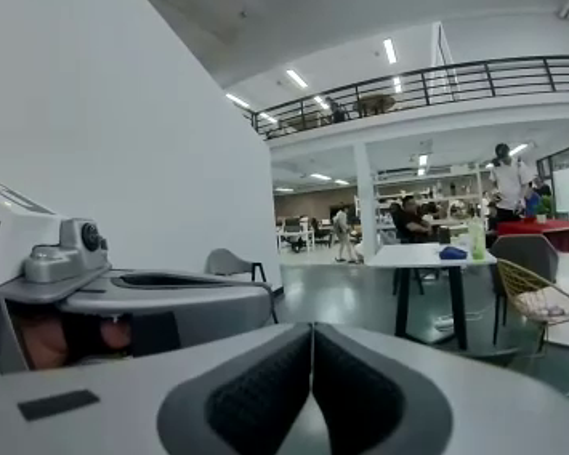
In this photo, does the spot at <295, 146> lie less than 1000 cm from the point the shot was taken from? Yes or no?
yes
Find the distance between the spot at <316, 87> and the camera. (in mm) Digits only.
7067
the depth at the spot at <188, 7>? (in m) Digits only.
3.935
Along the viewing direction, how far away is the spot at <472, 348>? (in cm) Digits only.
131.6
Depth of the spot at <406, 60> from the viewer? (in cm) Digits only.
530.5
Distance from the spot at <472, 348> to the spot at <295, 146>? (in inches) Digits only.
171.0
